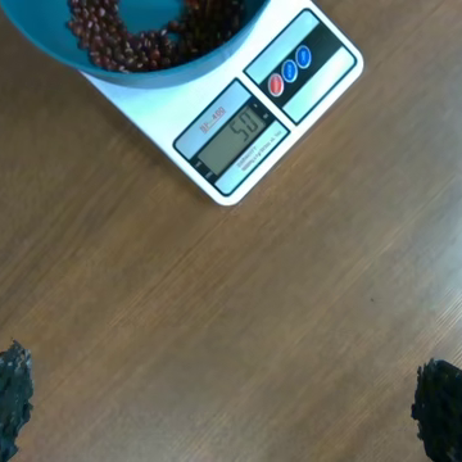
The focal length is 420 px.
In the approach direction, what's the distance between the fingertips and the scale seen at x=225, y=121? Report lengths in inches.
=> Close to 9.2in.
